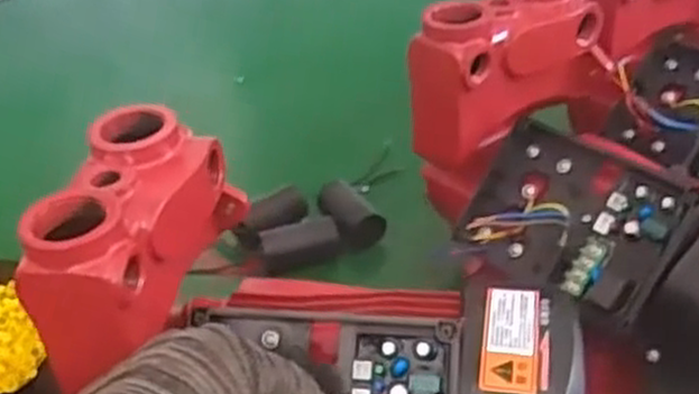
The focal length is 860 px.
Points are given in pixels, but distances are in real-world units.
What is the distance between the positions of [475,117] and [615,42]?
0.150 metres

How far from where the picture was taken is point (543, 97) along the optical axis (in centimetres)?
54.5

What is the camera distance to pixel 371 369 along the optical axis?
38.0 cm

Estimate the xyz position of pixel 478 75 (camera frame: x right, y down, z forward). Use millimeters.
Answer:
(73, -69, 487)

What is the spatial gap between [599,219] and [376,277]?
9.56 inches

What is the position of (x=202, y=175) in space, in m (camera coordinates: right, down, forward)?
(-0.070, -0.010, 0.407)

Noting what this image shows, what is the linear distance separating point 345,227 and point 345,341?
0.250 meters

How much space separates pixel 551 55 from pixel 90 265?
30.7 centimetres

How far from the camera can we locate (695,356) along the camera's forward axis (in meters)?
0.437

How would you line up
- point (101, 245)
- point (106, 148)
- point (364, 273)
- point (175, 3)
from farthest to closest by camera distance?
point (175, 3) > point (364, 273) > point (106, 148) > point (101, 245)

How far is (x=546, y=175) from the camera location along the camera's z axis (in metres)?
0.511

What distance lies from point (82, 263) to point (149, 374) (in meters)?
0.062

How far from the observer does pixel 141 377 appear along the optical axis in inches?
11.95

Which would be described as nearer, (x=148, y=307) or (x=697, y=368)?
(x=148, y=307)

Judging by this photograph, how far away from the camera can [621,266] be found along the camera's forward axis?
45.2cm

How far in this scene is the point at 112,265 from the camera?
1.113 ft

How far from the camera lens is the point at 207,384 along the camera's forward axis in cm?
30.3

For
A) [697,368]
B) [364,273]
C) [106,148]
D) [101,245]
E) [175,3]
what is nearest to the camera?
[101,245]

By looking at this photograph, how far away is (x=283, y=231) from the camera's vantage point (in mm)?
635

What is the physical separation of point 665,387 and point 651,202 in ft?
0.340

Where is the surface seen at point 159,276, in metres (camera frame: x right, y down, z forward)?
(-0.086, 0.036, 0.387)

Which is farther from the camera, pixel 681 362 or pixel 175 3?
pixel 175 3

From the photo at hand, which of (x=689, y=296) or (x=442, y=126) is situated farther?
(x=442, y=126)
